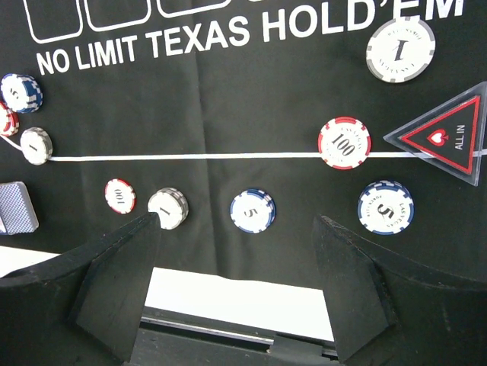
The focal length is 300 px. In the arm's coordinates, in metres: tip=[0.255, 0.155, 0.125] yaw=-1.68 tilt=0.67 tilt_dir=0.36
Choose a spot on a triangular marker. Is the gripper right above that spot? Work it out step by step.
Triangular marker: at (447, 133)
Spot straight below the gripper: (286, 165)
Error right in the image ≈ 0.116 m
Error up in the image ≈ 0.035 m
Image right, in the arm's axes = (cos(yaw), sin(yaw)) = (cos(-1.68), sin(-1.68)) = (-0.109, -0.994)
Image up, in the arm's axes = (-sin(yaw), cos(yaw)) = (0.994, -0.109)
Move = error right × image right + error up × image up = 0.116 × (-0.109, -0.994) + 0.035 × (0.994, -0.109) = (0.022, -0.119) m
Goal = tip + move = (0.255, 0.155) + (0.022, -0.119) = (0.277, 0.036) m
Distance to move = √(0.022² + (-0.119)²) = 0.121 m
Lined up (within 0.02 m)? 0.121 ≥ 0.02, so no
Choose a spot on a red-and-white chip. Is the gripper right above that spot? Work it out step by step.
Red-and-white chip: at (344, 140)
Spot straight below the gripper: (286, 165)
Error right in the image ≈ 0.047 m
Error up in the image ≈ 0.025 m
Image right, in the arm's axes = (cos(yaw), sin(yaw)) = (cos(-1.68), sin(-1.68)) = (-0.109, -0.994)
Image up, in the arm's axes = (-sin(yaw), cos(yaw)) = (0.994, -0.109)
Move = error right × image right + error up × image up = 0.047 × (-0.109, -0.994) + 0.025 × (0.994, -0.109) = (0.020, -0.049) m
Goal = tip + move = (0.255, 0.155) + (0.020, -0.049) = (0.275, 0.106) m
Distance to move = √(0.020² + (-0.049)²) = 0.053 m
Lined up (within 0.02 m)? 0.053 ≥ 0.02, so no
